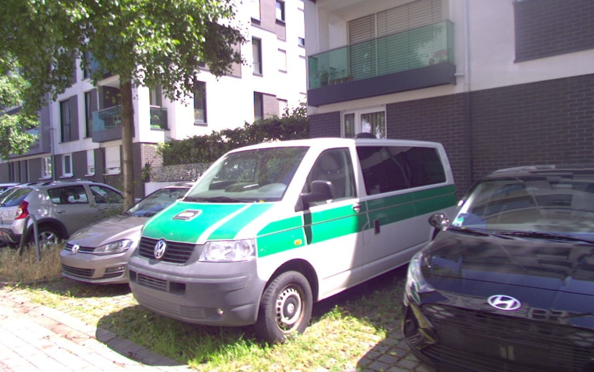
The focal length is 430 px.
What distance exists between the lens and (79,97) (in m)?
21.5

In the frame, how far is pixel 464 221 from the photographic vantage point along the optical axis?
3717 mm

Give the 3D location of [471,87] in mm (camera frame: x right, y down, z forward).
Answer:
(3780, -2071, 9424)

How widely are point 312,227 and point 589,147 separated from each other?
6815mm

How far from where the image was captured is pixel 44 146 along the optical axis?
2345 cm

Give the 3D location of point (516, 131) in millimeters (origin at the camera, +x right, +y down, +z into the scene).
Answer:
(4639, -1117, 9247)

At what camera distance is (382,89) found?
10.3 m

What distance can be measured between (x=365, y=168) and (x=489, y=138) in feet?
18.7

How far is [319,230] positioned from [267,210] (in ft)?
2.15

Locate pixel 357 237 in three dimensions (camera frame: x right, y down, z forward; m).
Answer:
(0.66, 0.54, 4.67)

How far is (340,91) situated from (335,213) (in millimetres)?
7234

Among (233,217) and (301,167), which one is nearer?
(233,217)

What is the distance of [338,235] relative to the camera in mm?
4375

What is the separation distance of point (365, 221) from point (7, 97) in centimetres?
1800

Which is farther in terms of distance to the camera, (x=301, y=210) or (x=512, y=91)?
(x=512, y=91)

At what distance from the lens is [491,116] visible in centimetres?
964

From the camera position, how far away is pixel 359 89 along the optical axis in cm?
1071

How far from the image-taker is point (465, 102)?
955 cm

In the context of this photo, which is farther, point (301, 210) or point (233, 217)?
point (301, 210)

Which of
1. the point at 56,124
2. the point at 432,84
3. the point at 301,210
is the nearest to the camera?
the point at 301,210

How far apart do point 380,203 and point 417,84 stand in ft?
18.3

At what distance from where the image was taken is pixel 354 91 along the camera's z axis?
10746 mm

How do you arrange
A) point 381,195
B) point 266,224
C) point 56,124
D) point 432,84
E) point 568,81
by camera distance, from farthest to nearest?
point 56,124, point 432,84, point 568,81, point 381,195, point 266,224
